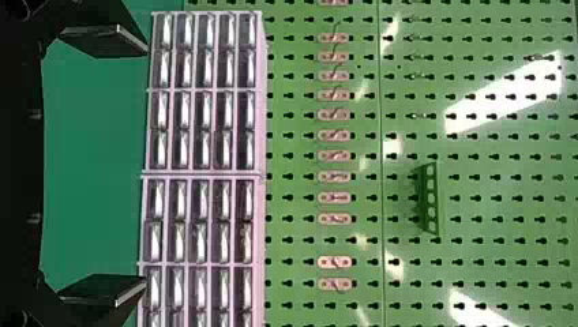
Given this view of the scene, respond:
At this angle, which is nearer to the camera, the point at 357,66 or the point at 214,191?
the point at 214,191

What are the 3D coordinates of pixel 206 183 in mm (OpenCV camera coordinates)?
(-158, 32, 555)

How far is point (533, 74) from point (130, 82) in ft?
2.993

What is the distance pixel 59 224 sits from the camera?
35.9 centimetres

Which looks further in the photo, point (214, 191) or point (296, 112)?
point (296, 112)

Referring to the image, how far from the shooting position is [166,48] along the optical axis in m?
0.573

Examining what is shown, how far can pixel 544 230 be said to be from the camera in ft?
2.233

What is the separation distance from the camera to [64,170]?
36.7 cm

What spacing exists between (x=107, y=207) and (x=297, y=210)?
15.27 inches

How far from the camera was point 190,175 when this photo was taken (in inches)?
21.80

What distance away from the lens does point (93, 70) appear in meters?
0.421

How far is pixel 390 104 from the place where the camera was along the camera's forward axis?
2.360ft

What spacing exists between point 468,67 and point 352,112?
312 millimetres

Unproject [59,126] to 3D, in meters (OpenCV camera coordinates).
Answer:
(-0.286, -0.050, 0.360)

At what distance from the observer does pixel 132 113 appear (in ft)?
1.719

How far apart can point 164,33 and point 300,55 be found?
31.7cm

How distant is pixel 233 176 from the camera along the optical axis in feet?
1.811

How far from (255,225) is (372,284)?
0.337 m

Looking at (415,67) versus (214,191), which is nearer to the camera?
(214,191)

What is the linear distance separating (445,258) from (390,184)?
0.210m

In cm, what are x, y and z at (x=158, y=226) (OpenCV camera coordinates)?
(-24.2, 11.2, 54.0)
